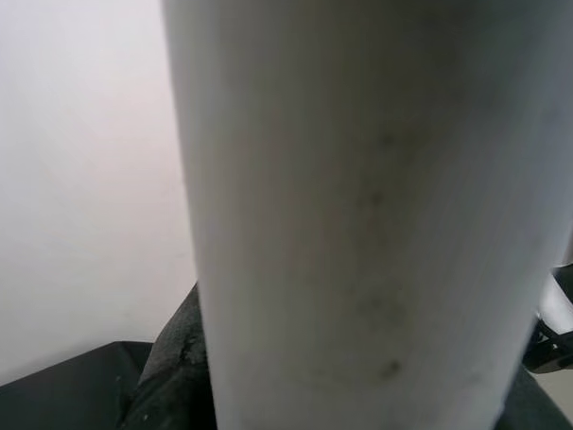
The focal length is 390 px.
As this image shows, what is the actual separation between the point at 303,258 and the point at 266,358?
0.020 metres

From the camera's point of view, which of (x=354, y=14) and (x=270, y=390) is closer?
(x=354, y=14)

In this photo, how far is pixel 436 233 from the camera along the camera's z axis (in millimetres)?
51

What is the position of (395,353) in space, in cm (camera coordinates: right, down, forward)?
(1.6, 2.1, 5.7)

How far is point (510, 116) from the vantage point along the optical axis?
0.046 meters

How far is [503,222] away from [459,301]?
0.014 m

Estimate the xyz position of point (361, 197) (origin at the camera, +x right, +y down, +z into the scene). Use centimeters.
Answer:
(1.0, -0.2, 5.0)

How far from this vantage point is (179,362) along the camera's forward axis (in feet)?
0.217

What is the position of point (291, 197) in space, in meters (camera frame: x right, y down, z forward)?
(0.001, -0.002, 0.051)

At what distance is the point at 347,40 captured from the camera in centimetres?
4.4

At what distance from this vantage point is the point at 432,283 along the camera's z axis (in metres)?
0.054

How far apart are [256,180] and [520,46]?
0.033m

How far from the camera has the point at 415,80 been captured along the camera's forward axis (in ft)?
0.147

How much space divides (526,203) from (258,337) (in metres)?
0.043

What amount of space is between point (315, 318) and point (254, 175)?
2.3cm

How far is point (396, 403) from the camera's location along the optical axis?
0.060 metres

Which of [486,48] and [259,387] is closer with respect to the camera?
[486,48]

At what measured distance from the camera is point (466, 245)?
0.174ft

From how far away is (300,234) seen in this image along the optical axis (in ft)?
0.172

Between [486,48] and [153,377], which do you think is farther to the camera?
[153,377]
